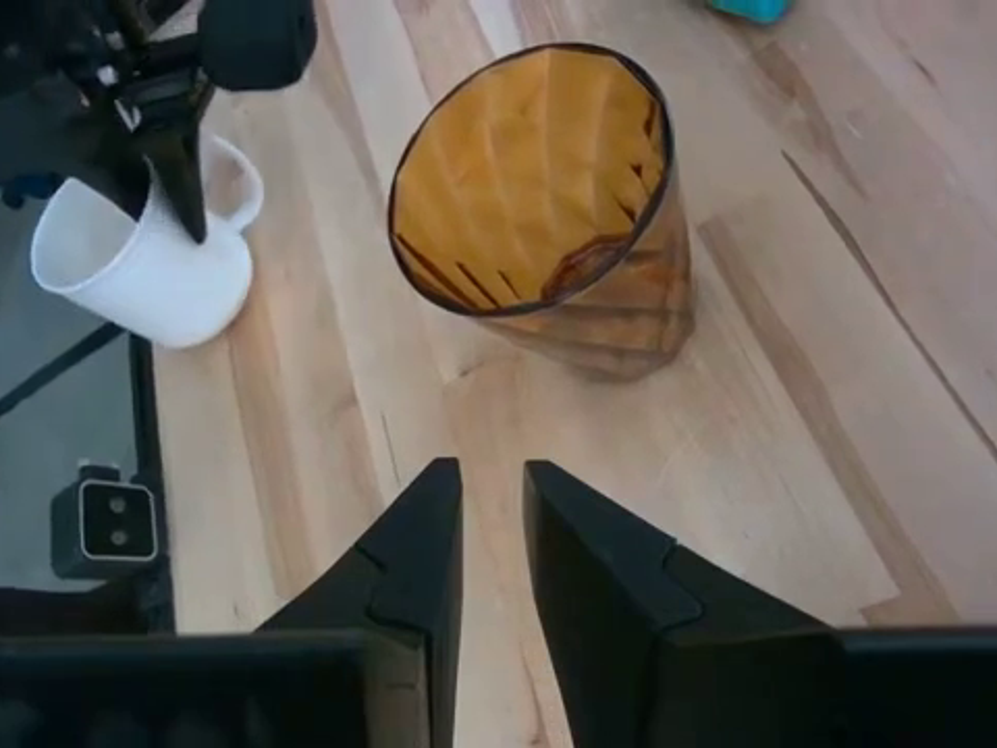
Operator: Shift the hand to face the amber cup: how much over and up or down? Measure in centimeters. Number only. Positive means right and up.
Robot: +2.6, +1.7
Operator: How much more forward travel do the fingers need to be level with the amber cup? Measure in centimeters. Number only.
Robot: 18.3
